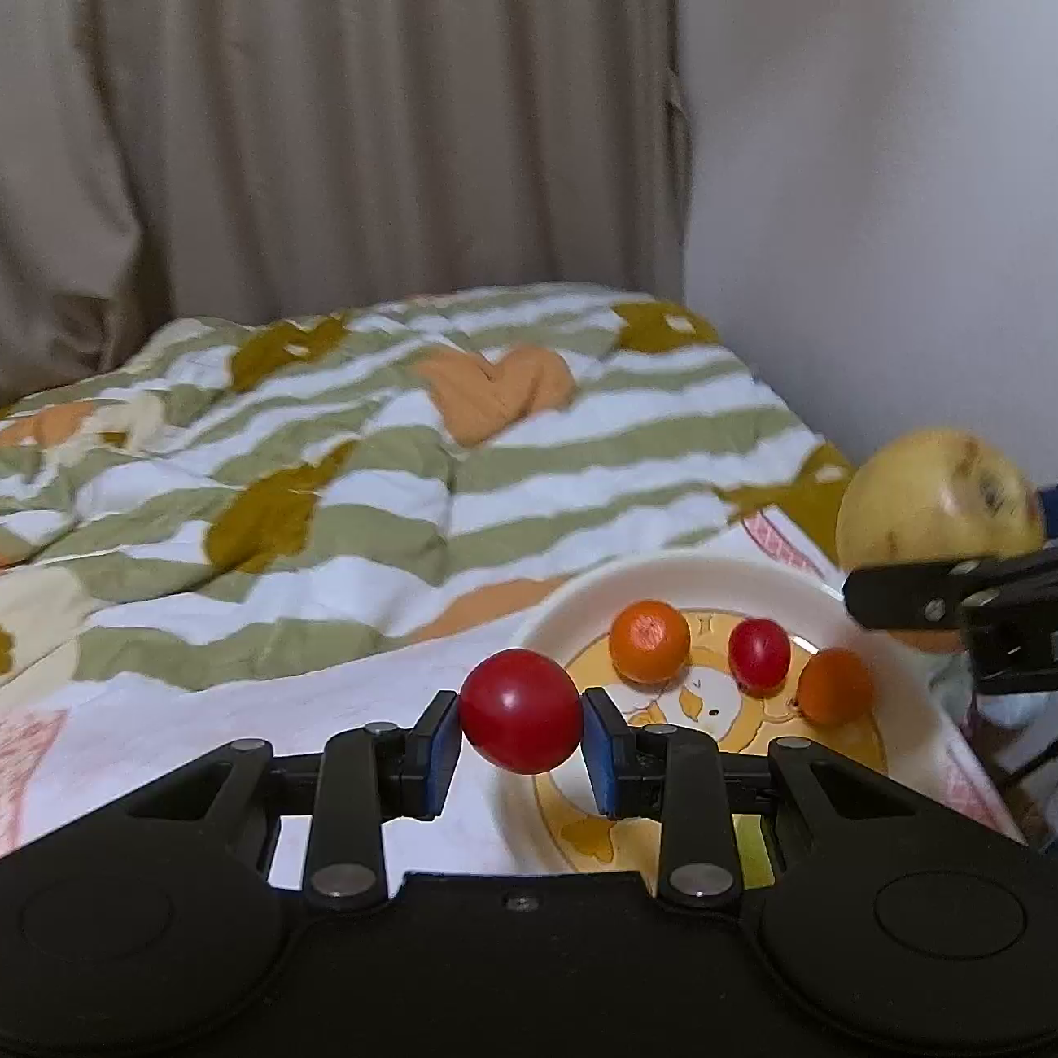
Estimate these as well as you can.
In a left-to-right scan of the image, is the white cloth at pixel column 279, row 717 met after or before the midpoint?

before

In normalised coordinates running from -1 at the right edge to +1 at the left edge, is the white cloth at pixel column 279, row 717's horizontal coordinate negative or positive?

positive

